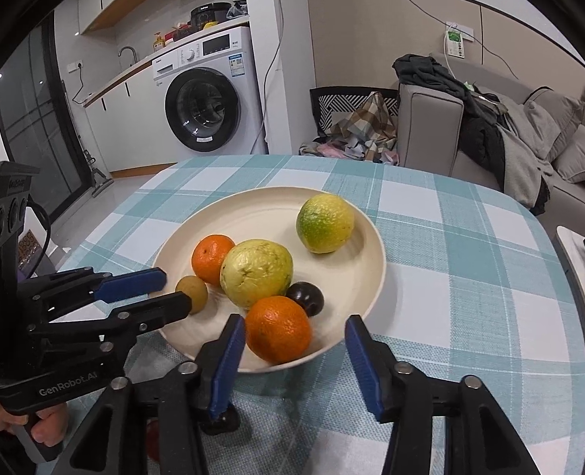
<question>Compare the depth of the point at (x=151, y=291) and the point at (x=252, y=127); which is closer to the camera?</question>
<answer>the point at (x=151, y=291)</answer>
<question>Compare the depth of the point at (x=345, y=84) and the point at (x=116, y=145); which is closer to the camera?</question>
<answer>the point at (x=345, y=84)</answer>
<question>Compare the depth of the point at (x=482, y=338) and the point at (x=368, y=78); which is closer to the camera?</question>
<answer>the point at (x=482, y=338)</answer>
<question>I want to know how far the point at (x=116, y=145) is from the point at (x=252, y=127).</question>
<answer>around 1433 millimeters</answer>
